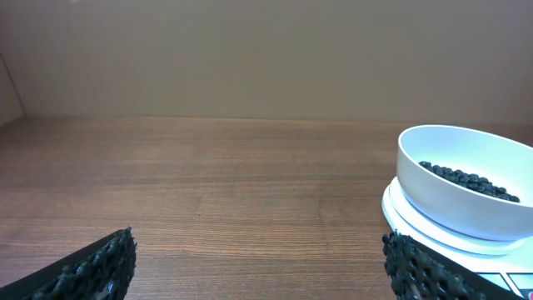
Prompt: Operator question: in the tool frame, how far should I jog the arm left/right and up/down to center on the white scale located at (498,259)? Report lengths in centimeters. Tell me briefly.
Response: You'd move 23.3 centimeters right and 14.5 centimeters down.

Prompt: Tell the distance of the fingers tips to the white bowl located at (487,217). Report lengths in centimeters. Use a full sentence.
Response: From the end effector fingertips to the white bowl located at (487,217) it is 24.7 centimeters.

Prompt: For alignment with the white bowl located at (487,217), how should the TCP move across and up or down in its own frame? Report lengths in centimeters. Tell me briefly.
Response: The gripper should go 19.8 centimeters right and 8.8 centimeters down.

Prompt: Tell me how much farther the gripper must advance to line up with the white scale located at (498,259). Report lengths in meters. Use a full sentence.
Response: Depth-wise, along the approach, the white scale located at (498,259) lies in front of the fingers by 0.124 meters.

